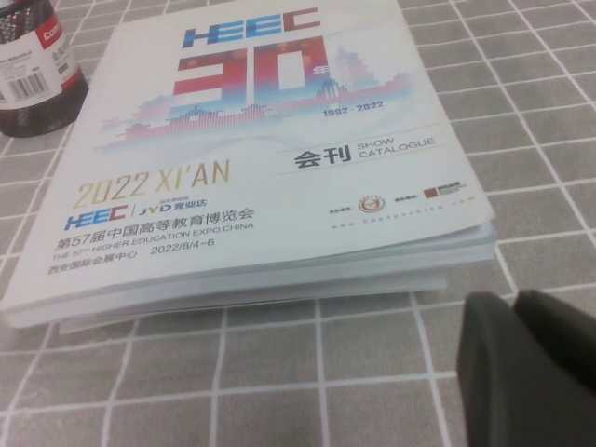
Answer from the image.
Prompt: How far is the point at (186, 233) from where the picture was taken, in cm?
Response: 25.5

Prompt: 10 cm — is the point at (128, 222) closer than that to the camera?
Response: no

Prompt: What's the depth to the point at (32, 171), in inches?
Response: 17.0

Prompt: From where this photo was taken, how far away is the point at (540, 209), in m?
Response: 0.313

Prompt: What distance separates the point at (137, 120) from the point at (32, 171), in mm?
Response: 142

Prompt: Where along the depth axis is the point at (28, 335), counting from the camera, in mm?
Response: 302

